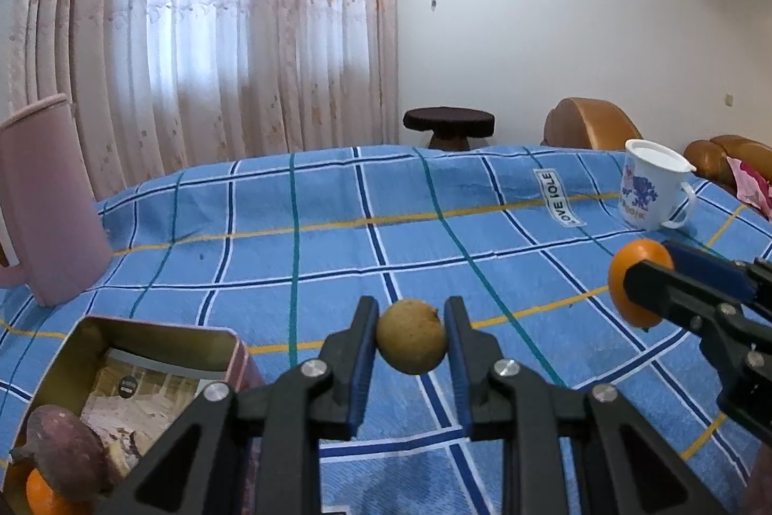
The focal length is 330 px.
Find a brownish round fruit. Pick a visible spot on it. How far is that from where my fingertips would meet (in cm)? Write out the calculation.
Where the fingertips would meet: pixel (410, 309), depth ≈ 13.1 cm
Brownish round fruit: pixel (411, 336), depth ≈ 10.2 cm
Ahead = object depth - fingertip depth = 10.2 - 13.1 = -2.9 cm
Right of the fingertips ≈ 0.0 cm
Down from the fingertips ≈ 0.2 cm
Straight-line distance = sqrt(ahead^2 + right^2 + down^2) = sqrt((-2.9)^2 + 0.0^2 + 0.2^2) = 2.9 cm
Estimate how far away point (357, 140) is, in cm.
205.5
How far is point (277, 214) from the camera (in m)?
0.337
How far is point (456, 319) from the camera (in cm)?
10.3
